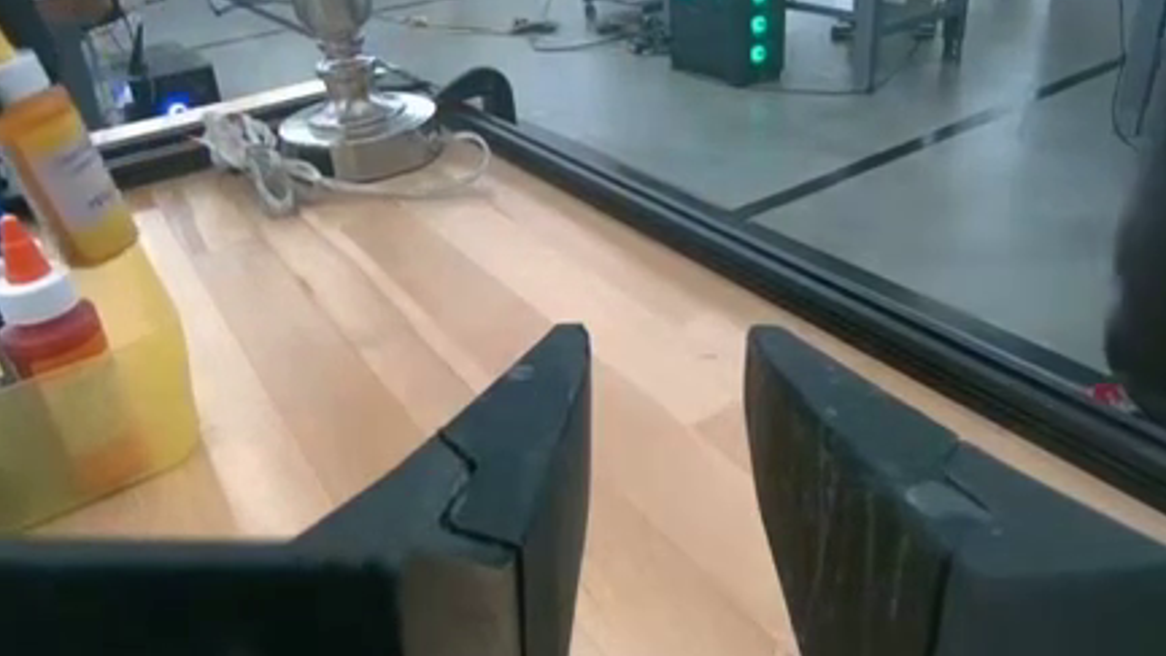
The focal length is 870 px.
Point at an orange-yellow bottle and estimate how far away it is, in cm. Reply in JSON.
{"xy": [41, 136], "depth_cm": 34.4}
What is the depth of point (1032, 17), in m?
4.81
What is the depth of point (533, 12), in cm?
503.0
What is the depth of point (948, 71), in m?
4.08
